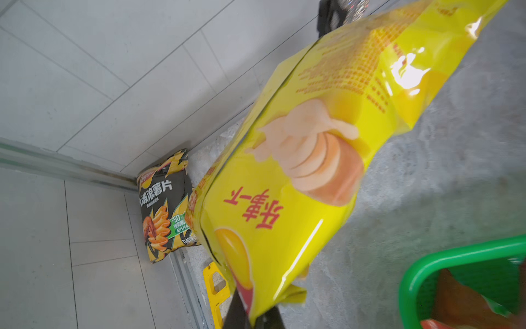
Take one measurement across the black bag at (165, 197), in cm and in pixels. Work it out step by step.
Real span ≈ 18.0 cm
Edge pixels: (161, 163), (173, 251)
Span in pixels = √((173 − 161)² + (251 − 163)²) = 89 px
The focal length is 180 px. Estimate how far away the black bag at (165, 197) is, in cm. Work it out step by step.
Depth = focal length × real span / span in pixels = 180 × 18.0 / 89 = 36.4 cm
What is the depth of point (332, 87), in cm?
9.1
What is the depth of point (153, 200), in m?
0.400
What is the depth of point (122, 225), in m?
0.365
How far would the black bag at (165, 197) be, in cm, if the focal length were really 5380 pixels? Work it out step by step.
Depth = focal length × real span / span in pixels = 5380 × 18.0 / 89 = 1088.1 cm
